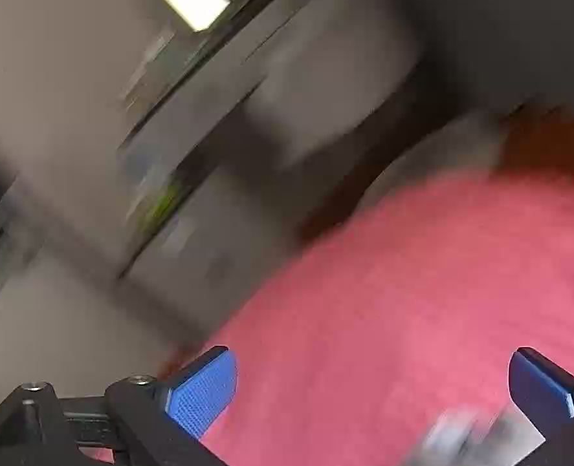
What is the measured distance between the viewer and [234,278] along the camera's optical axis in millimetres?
1447

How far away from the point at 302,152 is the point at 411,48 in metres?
0.425

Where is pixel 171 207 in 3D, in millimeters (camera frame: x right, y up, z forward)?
(-352, 76, 1447)

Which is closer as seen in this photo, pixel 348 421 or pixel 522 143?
pixel 348 421

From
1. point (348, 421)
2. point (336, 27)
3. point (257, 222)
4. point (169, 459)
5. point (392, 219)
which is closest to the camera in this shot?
point (169, 459)

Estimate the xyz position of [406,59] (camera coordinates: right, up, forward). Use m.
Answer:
(0.303, 0.460, 1.190)

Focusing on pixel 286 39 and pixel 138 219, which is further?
pixel 138 219

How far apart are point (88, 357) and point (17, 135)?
91.9 centimetres

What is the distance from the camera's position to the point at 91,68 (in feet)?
5.081

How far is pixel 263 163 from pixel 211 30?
1.730 feet

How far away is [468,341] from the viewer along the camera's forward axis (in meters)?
0.250

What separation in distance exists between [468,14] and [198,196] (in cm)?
87.6

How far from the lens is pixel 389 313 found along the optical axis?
1.065 feet

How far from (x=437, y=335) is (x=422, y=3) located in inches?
47.09

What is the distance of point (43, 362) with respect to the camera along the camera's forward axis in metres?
1.826

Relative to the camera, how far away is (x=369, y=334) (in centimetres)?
32.3

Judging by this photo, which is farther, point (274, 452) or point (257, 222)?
point (257, 222)

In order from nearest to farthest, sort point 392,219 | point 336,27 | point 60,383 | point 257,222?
point 392,219 → point 336,27 → point 257,222 → point 60,383

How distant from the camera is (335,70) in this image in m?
1.122

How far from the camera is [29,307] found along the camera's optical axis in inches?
69.96

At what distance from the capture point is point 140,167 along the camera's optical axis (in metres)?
1.653

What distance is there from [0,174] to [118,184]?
0.487 metres

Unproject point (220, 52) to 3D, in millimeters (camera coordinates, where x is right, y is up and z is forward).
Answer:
(-199, 503, 1288)
